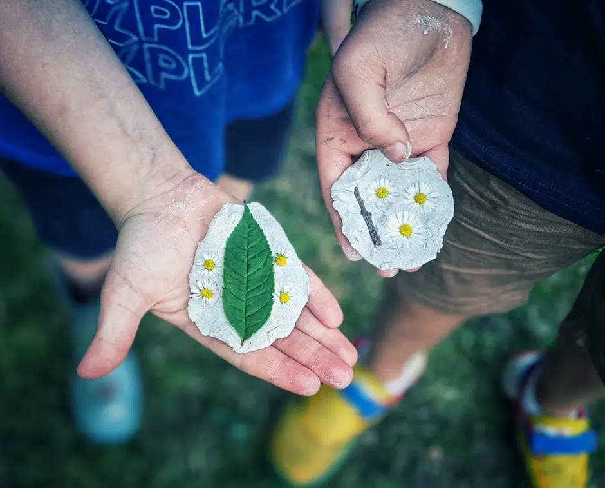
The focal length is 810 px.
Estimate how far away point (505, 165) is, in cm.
61.8
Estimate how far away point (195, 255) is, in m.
0.66
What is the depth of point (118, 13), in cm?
61.4
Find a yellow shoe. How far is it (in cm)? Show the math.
Pixel: (326, 429)
Edges: (277, 471), (379, 382)
Size in the image = sqrt((379 - 277)**2 + (471 - 382)**2) = 135 px
Actual size ~ 14.6 cm
Depth = focal length * actual size / size in the image = 810 * 14.6 / 135 = 87.6 cm
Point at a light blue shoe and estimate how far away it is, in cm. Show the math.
Pixel: (107, 392)
Edges: (82, 305), (118, 443)
Size in the image = sqrt((118 - 82)**2 + (443 - 305)**2) = 143 px
Actual size ~ 15.9 cm
Depth = focal length * actual size / size in the image = 810 * 15.9 / 143 = 90.1 cm
